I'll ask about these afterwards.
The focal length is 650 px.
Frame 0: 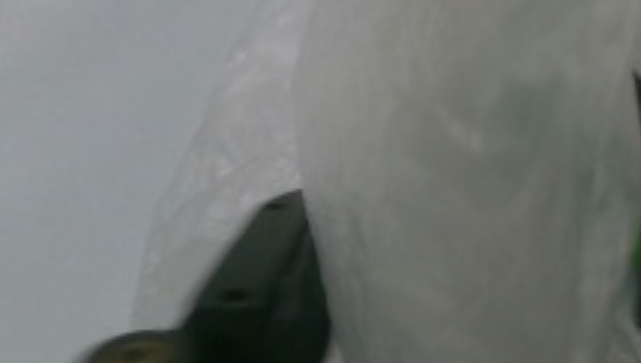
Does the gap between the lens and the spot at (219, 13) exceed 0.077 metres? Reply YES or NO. YES
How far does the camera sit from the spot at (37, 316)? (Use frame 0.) 0.164 metres
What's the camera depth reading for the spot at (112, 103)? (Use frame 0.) 0.178 metres
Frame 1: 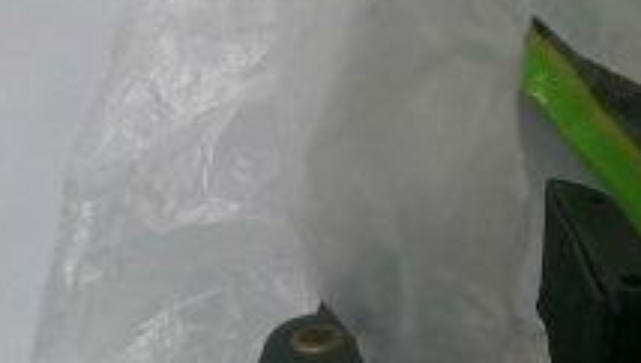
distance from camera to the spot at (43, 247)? 0.147 metres
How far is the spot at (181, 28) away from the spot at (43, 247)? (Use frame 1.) 0.055 metres
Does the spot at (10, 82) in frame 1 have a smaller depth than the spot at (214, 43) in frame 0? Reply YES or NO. YES
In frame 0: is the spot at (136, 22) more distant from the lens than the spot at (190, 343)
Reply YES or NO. YES
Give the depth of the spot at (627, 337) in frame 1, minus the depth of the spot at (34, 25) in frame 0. -0.120 metres
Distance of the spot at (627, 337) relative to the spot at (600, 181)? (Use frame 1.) 0.056 metres
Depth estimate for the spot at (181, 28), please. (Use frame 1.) 0.135 metres
